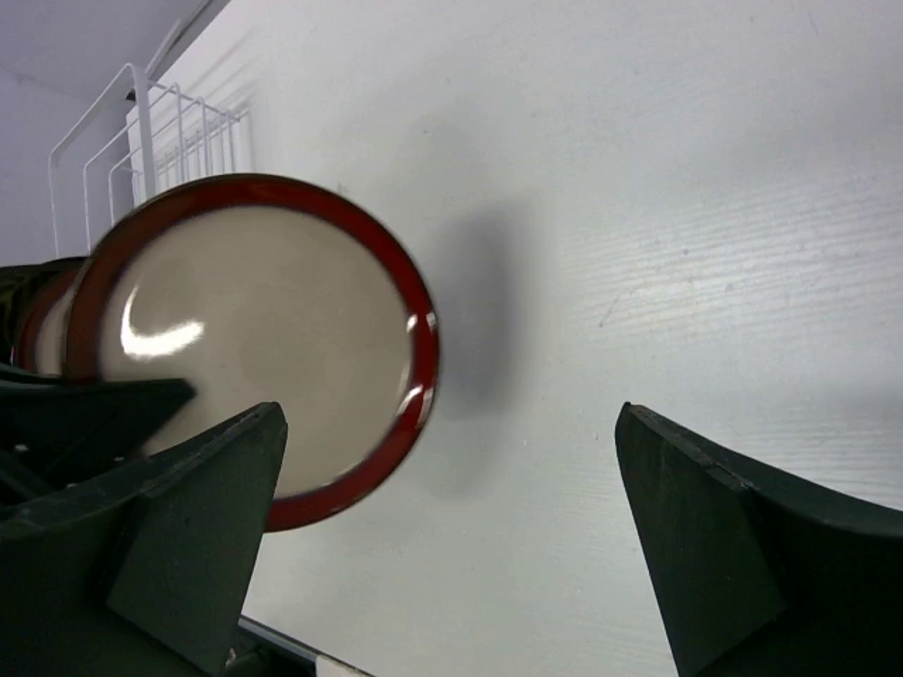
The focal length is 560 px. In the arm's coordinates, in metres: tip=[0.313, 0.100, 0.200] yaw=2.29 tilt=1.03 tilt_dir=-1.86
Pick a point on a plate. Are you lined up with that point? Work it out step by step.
Plate: at (253, 346)
Spot straight below the gripper: (696, 360)
Error right in the image: about -0.193 m
Error up in the image: about 0.008 m
Image right, in the arm's axes = (cos(yaw), sin(yaw)) = (cos(2.29), sin(2.29)) = (-0.659, 0.752)
Image up, in the arm's axes = (-sin(yaw), cos(yaw)) = (-0.752, -0.659)
Move = error right * image right + error up * image up = -0.193 * (-0.659, 0.752) + 0.008 * (-0.752, -0.659) = (0.121, -0.150) m
Target = tip + move = (0.313, 0.100) + (0.121, -0.150) = (0.434, -0.050) m
Distance to move = sqrt(0.121^2 + (-0.150)^2) = 0.193 m
Lined up (within 0.02 m)? 0.193 >= 0.02, so no
